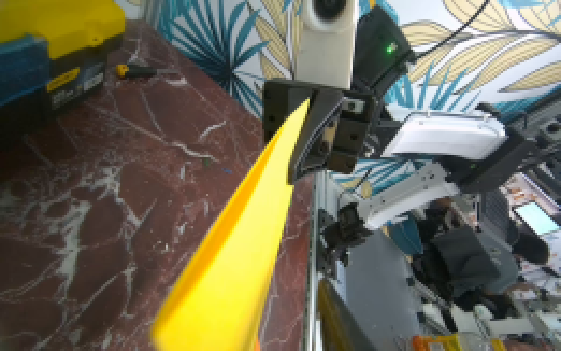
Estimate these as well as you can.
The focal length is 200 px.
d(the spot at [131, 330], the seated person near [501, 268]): 272.8 centimeters
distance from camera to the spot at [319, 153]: 16.7 centimeters
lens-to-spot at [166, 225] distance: 34.1 centimeters
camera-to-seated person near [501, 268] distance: 176.4 centimeters
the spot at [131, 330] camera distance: 25.2 centimeters
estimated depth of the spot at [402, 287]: 73.4 centimeters
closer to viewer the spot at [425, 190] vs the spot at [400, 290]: The spot at [425, 190]
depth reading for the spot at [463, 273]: 188.3 centimeters
